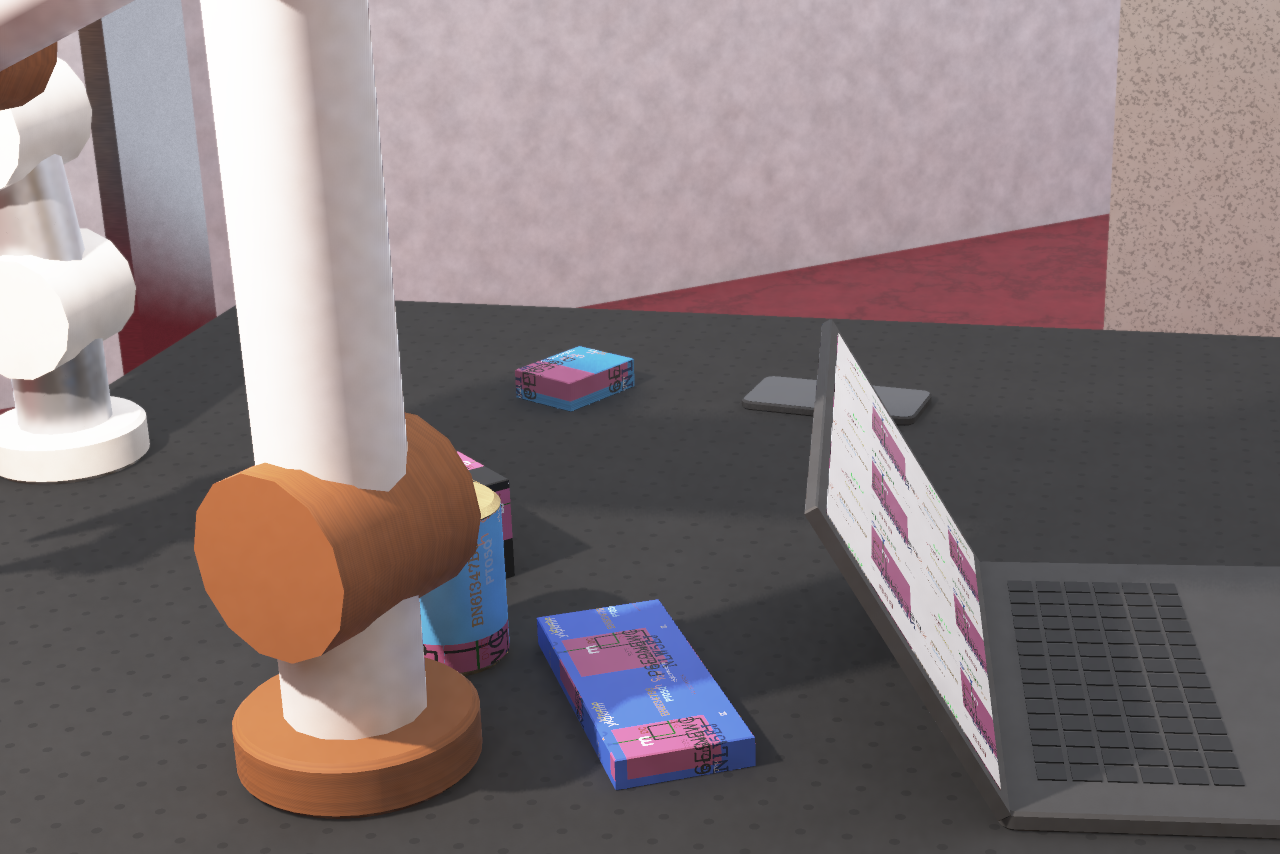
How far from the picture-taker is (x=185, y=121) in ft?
11.098

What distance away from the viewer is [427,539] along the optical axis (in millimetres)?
1055

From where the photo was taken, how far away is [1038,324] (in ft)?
13.440

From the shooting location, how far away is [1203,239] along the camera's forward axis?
7.562ft

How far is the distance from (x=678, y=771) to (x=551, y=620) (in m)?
0.191

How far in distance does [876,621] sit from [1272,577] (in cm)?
42.7

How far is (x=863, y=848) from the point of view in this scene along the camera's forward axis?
3.329 feet

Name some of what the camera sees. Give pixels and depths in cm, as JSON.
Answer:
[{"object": "laptop", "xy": [1054, 648], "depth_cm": 119.8}]

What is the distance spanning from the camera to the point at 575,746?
112.8 centimetres

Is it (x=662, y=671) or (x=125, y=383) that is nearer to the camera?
(x=662, y=671)

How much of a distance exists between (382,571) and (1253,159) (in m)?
1.559

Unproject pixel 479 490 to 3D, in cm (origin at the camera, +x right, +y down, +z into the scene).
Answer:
(-10.3, 4.1, 122.1)

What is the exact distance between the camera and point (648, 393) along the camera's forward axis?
5.682 feet

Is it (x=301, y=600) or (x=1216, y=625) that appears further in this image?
(x=1216, y=625)

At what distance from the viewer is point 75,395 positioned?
5.153ft

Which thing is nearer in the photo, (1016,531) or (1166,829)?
(1166,829)

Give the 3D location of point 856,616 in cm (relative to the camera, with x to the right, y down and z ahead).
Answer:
(14.6, 12.8, 128.1)

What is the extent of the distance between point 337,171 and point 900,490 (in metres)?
0.425
